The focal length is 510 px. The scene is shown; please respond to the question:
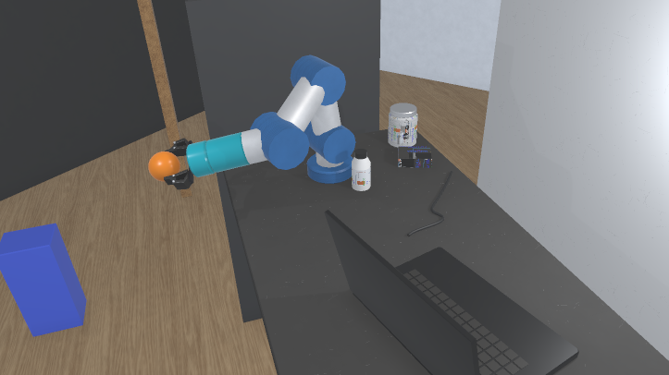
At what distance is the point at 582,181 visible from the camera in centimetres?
126.8

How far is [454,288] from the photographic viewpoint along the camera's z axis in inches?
36.07

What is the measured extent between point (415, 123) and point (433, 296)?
0.607m

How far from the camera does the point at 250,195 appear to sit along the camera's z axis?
4.035ft

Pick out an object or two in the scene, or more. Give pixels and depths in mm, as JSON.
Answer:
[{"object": "jar", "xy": [402, 125], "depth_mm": 1365}, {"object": "box", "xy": [415, 157], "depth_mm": 1307}, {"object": "laptop", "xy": [439, 338], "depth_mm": 660}, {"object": "bottle", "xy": [361, 170], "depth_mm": 1199}]

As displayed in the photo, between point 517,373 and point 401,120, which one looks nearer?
point 517,373

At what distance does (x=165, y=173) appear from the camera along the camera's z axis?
103.9 centimetres

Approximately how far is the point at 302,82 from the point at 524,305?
63.4 centimetres

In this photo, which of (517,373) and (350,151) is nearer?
(517,373)

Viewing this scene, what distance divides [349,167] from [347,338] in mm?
517

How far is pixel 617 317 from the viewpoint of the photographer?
0.862m

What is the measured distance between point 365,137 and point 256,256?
586 mm

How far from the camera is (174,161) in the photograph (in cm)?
105.0

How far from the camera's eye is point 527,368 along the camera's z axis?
0.767 m

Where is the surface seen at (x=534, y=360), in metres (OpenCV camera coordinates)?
(0.304, 0.264, 0.778)

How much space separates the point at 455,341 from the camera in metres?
0.615

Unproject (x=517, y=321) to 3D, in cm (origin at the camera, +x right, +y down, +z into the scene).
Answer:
(30.3, 22.3, 84.5)
